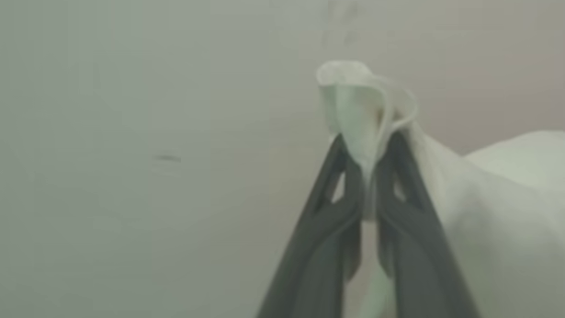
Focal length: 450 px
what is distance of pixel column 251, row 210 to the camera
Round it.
0.34 m

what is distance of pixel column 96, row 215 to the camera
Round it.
0.37 m

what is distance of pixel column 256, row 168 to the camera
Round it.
0.32 m

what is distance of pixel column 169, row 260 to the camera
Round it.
0.38 m

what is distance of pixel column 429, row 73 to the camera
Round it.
0.25 m

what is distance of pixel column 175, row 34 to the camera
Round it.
0.28 m

